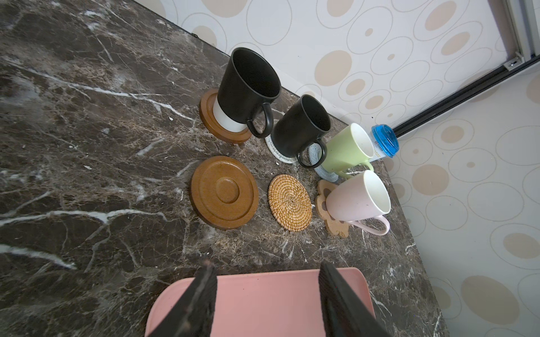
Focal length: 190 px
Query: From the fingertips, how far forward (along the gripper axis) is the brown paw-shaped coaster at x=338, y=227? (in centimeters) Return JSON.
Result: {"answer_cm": 25.1}
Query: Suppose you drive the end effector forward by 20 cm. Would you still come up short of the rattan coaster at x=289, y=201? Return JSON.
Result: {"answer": true}
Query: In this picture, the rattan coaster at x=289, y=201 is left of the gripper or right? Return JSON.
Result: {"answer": "right"}
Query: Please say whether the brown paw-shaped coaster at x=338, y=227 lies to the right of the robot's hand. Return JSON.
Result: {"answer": true}
